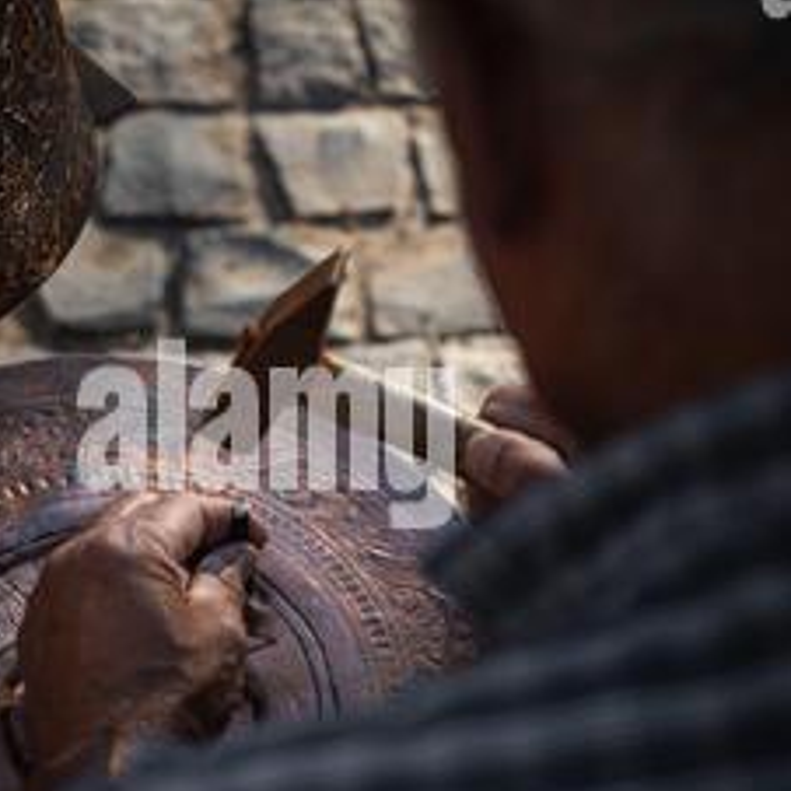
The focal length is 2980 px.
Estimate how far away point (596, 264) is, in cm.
78.4
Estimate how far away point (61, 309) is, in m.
1.76
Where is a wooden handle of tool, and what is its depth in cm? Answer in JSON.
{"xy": [418, 414], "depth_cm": 125.1}
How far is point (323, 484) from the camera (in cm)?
118.0
